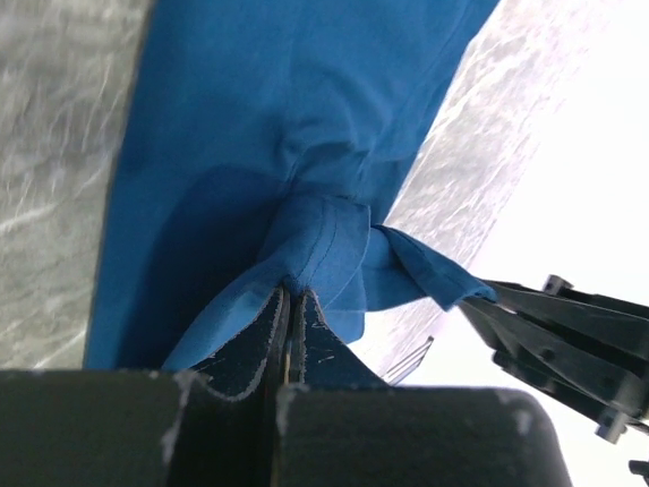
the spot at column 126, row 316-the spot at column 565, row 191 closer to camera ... the spot at column 126, row 316
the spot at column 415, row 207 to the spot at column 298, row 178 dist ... 21 centimeters
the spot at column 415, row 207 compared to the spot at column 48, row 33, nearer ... the spot at column 48, row 33
